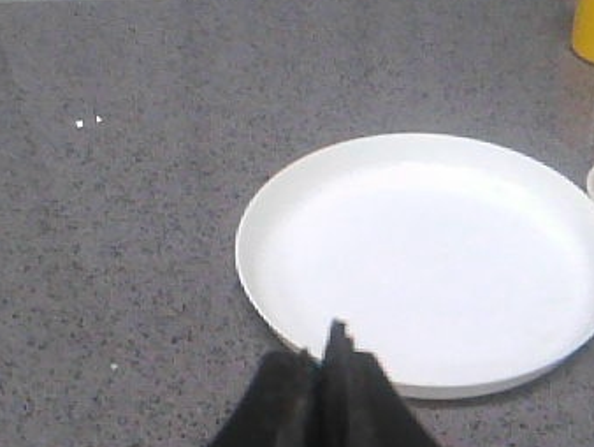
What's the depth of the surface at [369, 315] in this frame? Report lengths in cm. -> From the viewpoint of this photo, the surface at [369, 315] is 40.8 centimetres away.
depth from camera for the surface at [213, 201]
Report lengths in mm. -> The distance from the camera to the surface at [213, 201] is 481 millimetres.
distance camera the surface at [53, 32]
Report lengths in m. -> The range from the camera to the surface at [53, 32] is 0.647 metres.
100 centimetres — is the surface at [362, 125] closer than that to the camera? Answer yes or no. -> Yes
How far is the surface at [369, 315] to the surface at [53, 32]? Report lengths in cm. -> The real-world distance between the surface at [369, 315] and the surface at [53, 32] is approximately 37.1 centimetres.
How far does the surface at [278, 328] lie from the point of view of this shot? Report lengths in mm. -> Relative to the camera, the surface at [278, 328] sits at a depth of 390 millimetres.
